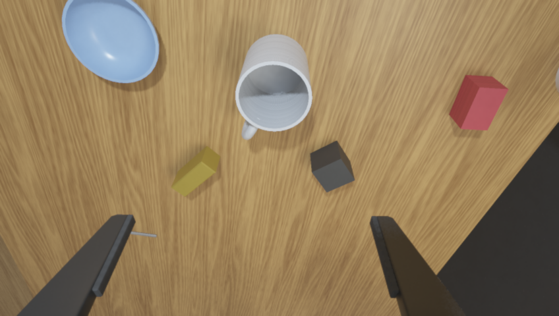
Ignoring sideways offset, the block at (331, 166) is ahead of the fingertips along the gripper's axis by nine inches.
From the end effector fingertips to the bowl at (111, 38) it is thirteen inches.
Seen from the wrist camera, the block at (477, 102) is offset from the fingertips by nine inches to the right.
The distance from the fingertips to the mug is eleven inches.
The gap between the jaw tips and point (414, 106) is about thirteen inches.
